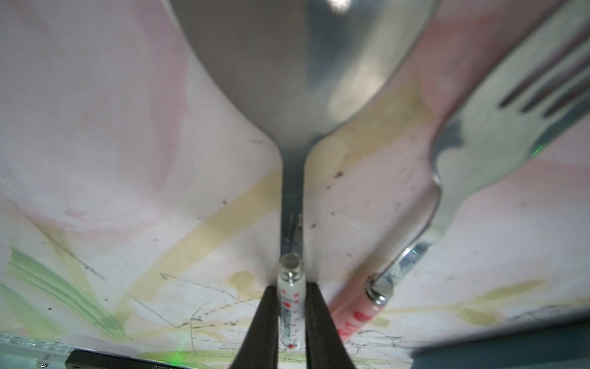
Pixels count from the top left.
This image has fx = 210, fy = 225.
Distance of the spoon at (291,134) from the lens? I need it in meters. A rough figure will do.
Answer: Depth: 0.04 m.
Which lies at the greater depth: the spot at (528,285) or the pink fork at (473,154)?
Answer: The spot at (528,285), I'd say.
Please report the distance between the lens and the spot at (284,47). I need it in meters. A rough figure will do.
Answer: 0.04 m, roughly.
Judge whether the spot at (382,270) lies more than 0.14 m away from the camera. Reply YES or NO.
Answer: NO
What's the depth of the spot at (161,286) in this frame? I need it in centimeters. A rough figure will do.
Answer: Somewhere near 10 cm.
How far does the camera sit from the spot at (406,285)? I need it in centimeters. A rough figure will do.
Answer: 8 cm, roughly.
